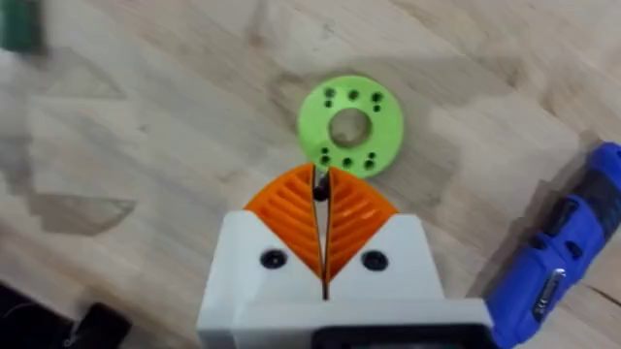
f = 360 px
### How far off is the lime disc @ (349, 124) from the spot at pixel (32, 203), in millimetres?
About 328 millimetres apart.

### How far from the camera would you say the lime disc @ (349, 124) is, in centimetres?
Close to 31.5 centimetres.

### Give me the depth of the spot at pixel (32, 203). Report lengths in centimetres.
Looks like 35.8 centimetres.

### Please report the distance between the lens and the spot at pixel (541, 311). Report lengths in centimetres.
30.8 centimetres.

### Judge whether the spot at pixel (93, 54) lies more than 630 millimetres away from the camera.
No

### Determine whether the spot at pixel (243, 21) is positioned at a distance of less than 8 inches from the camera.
No

